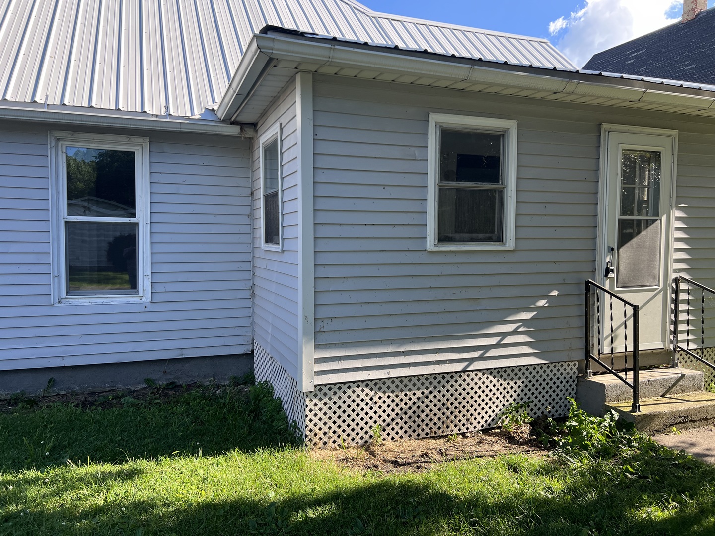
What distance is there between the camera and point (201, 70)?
682 cm

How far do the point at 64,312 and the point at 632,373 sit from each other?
610 centimetres

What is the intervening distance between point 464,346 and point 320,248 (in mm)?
1714

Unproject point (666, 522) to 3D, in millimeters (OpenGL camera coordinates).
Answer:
(1942, -1599, -3236)

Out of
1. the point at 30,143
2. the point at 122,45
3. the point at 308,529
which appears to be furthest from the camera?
the point at 122,45

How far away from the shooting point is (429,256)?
4.78 m

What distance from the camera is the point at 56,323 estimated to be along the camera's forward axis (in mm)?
5719

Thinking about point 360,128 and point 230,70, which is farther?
point 230,70

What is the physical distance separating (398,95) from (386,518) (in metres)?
3.40

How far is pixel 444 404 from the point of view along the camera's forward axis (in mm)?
4895

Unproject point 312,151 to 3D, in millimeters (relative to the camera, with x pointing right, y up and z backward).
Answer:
(-381, 980, -4316)

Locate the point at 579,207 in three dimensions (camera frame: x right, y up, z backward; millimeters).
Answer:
(2281, 619, -5289)

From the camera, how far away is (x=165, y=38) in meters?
7.26

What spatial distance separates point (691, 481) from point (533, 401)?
5.31 ft

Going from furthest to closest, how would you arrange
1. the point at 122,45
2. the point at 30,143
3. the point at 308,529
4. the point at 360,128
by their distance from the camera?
the point at 122,45 > the point at 30,143 > the point at 360,128 > the point at 308,529

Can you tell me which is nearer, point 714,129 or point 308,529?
point 308,529

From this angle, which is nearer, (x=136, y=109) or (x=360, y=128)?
(x=360, y=128)

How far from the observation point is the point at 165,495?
3482 mm

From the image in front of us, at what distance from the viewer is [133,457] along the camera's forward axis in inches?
163

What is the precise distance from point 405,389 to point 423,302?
83 centimetres

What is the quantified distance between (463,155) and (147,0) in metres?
6.06

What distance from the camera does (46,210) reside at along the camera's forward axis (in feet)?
18.5

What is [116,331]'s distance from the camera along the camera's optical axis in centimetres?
594
